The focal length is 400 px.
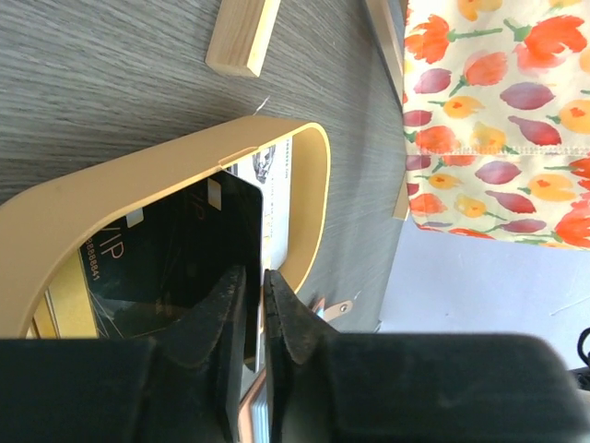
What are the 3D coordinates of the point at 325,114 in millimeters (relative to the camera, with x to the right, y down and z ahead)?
(24, -87, 328)

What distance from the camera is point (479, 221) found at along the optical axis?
1.253 feet

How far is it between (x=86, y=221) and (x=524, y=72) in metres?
0.31

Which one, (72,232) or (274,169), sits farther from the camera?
(274,169)

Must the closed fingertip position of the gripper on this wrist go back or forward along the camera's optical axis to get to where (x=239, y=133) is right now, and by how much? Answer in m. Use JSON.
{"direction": "forward", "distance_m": 0.024}

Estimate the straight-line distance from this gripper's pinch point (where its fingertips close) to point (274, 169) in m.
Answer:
0.07

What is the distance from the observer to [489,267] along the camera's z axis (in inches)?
32.91

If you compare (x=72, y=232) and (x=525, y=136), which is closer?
(x=72, y=232)

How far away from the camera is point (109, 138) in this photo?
0.14 m

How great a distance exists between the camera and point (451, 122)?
1.096 feet

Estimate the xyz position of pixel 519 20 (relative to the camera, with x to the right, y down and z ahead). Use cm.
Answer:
(15.2, -13.6, 28.4)

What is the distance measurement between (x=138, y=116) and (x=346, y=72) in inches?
9.36

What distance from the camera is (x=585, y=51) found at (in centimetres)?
28.3

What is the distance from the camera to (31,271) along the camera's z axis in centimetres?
8.3

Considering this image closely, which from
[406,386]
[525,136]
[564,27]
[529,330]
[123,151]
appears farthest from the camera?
[529,330]

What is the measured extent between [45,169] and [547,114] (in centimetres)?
32.7

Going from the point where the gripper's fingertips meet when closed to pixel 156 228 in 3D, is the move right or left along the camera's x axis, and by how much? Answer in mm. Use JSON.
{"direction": "left", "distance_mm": 41}

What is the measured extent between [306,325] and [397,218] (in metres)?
0.66

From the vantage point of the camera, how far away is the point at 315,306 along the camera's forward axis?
1.363 ft

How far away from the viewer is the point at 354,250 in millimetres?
531

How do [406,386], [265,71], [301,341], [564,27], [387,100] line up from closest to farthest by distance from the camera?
1. [406,386]
2. [301,341]
3. [265,71]
4. [564,27]
5. [387,100]

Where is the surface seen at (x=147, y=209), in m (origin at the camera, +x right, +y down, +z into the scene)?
(-0.059, -0.005, 0.154)

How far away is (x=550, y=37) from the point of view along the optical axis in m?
0.28

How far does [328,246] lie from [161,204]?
286 mm

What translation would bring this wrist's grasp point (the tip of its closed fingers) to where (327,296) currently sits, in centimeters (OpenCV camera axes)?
(5.3, 6.9, 32.3)

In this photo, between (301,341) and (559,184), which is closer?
(301,341)

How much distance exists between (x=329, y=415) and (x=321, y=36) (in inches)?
11.52
